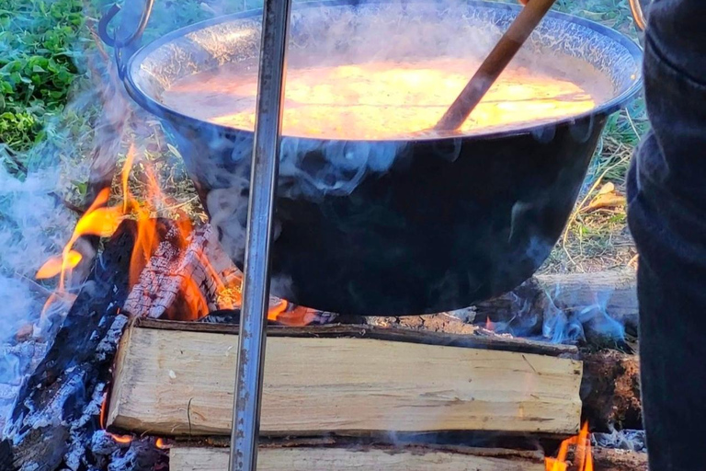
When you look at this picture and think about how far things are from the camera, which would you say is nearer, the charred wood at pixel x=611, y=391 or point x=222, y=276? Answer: charred wood at pixel x=611, y=391
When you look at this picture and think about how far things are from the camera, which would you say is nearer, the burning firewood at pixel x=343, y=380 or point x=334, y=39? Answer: burning firewood at pixel x=343, y=380
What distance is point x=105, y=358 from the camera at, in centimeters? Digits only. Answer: 104.3
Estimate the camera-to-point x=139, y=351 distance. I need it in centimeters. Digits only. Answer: 99.9
